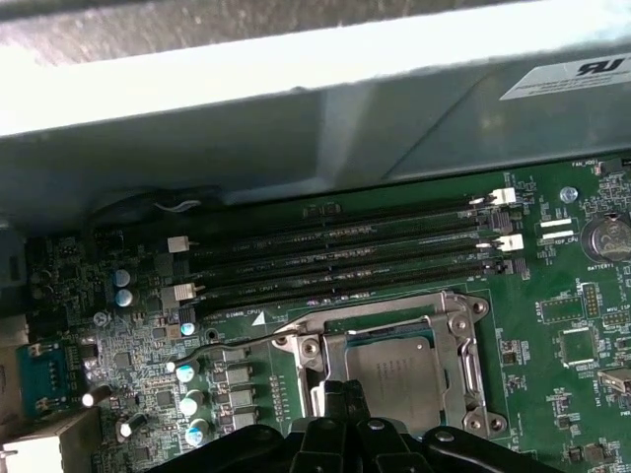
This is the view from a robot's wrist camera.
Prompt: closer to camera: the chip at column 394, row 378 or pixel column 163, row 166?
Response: Pixel column 163, row 166

